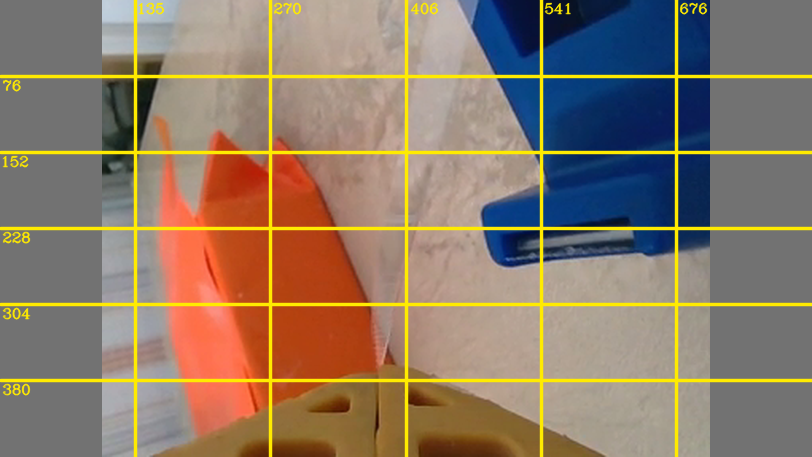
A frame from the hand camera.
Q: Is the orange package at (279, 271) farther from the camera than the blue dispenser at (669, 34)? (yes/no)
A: yes
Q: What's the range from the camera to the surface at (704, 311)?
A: 169 millimetres
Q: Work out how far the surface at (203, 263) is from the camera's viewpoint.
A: 313 millimetres
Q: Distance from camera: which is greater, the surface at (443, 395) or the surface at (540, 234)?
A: the surface at (540, 234)
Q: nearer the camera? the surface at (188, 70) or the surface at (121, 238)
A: the surface at (188, 70)
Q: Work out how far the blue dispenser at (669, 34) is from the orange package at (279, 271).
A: 239 millimetres
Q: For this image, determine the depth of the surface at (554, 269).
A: 212 millimetres
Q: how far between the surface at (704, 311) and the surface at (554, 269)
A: 52 millimetres
